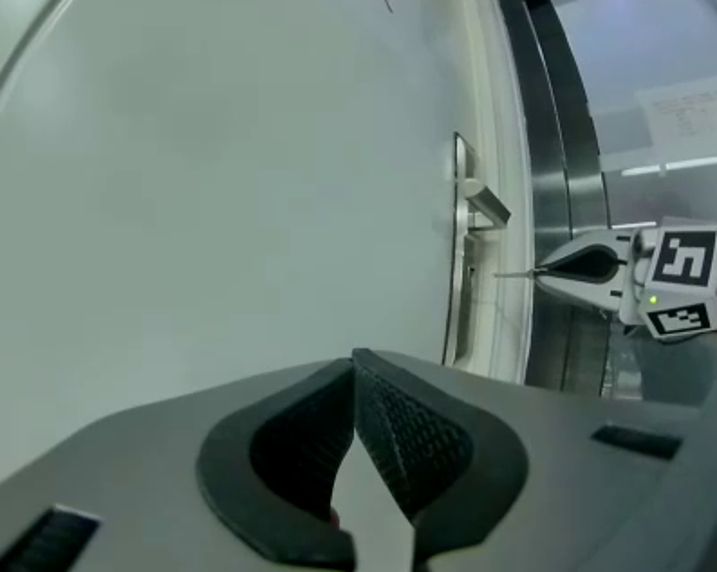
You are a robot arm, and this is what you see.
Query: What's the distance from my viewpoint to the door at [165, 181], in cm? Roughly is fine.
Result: 12 centimetres
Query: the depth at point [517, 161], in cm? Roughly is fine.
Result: 43 centimetres
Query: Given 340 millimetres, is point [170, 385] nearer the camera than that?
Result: Yep
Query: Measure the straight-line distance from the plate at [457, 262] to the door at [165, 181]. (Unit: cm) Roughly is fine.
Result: 33 centimetres
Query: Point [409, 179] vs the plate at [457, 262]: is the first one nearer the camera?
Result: Yep
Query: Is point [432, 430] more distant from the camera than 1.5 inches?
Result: Yep
